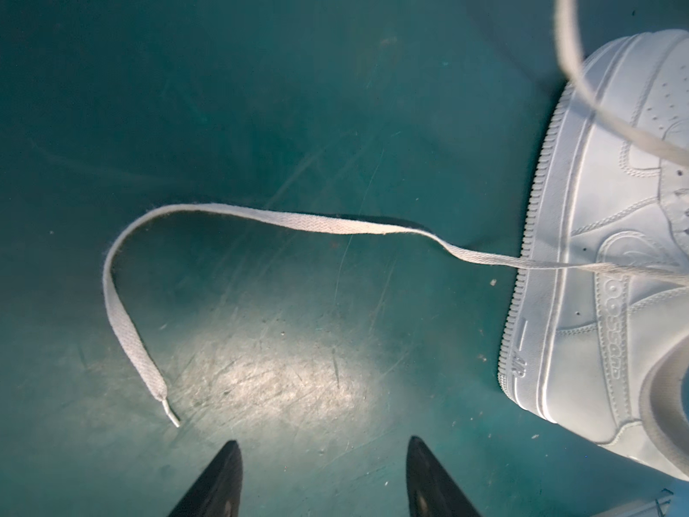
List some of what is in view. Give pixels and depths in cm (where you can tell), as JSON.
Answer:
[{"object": "green mat", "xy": [48, 134], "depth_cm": 10.6}, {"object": "slack lace", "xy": [272, 220]}, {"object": "raised lace", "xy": [570, 58]}, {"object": "white sneaker", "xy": [585, 201], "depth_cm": 21.7}]

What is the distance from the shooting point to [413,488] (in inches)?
3.20

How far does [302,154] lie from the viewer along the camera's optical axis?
15.5cm

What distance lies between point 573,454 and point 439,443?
0.830ft

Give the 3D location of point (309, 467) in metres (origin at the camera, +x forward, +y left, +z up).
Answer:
(0.182, 0.024, -0.131)

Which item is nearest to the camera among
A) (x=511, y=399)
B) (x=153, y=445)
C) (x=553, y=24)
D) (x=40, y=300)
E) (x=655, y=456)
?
(x=40, y=300)

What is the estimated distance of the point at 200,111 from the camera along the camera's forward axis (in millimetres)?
130

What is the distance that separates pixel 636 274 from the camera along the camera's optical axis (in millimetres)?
194

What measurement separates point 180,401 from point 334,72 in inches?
7.04

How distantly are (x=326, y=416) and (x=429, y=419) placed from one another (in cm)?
9.5

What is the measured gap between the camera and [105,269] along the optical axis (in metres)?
0.117

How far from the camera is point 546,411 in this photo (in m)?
0.231

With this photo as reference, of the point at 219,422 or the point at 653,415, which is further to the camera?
the point at 653,415

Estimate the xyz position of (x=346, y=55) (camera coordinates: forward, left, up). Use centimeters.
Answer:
(16.1, 0.0, 9.8)

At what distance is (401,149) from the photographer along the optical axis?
0.184m

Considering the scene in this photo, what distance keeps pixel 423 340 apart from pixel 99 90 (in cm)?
22.0

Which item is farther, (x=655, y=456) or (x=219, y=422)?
(x=655, y=456)

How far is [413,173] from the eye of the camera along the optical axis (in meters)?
0.191
